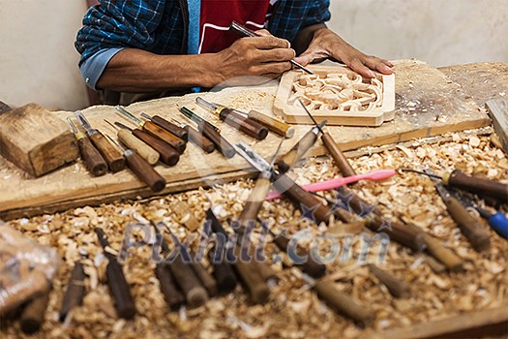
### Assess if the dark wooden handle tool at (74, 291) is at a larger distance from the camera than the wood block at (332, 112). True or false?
false

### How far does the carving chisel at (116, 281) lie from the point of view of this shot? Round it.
3 feet or so.

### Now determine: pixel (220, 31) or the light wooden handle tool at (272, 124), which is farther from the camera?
My answer is pixel (220, 31).

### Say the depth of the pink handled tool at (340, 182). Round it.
It's roughly 4 feet from the lens.

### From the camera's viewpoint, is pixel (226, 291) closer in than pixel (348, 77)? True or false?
true

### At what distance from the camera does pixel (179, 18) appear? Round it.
It's roughly 5 feet from the lens.

